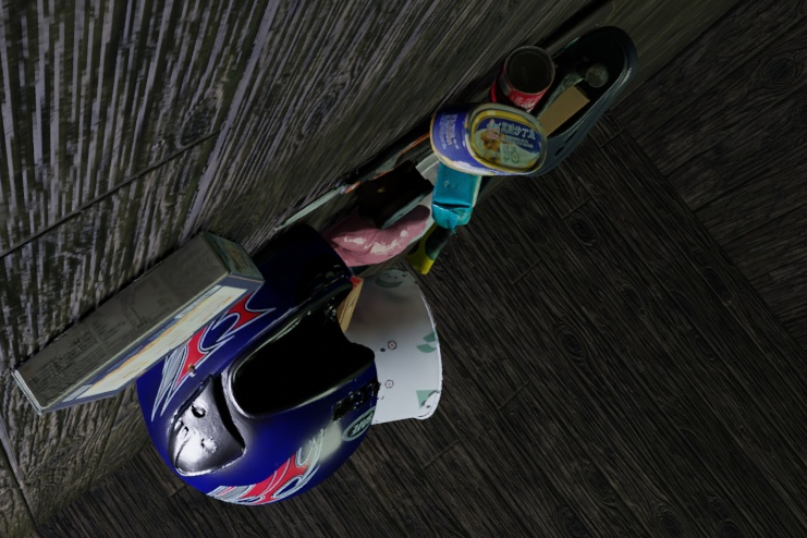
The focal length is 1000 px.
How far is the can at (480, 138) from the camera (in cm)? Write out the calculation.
Edges: (429, 138), (546, 139)
Physical size parallel to the image plane ≈ 12.4 cm
Size in the image = √((546 − 429)² + (139 − 138)²) = 117 px
Depth = focal length × physical size ÷ size in the image = 1000 × 12.4 ÷ 117 = 106.0 cm
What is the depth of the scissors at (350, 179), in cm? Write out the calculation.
Edges: (275, 231), (428, 125)
Physical size parallel to the image plane ≈ 19.1 cm
Size in the image = √((428 − 275)² + (231 − 125)²) = 186 px
Depth = focal length × physical size ÷ size in the image = 1000 × 19.1 ÷ 186 = 102.7 cm
